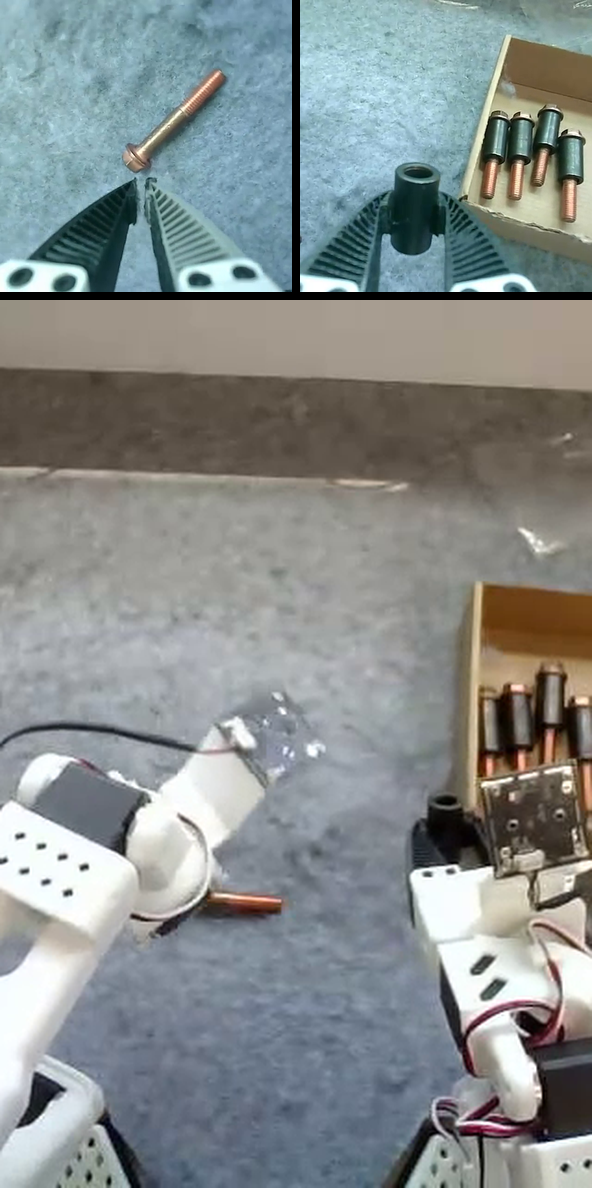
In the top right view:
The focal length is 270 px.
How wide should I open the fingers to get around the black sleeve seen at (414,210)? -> ~2.2 cm
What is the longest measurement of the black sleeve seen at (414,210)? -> ~4.1 cm
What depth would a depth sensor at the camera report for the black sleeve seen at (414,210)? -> ~11.4 cm
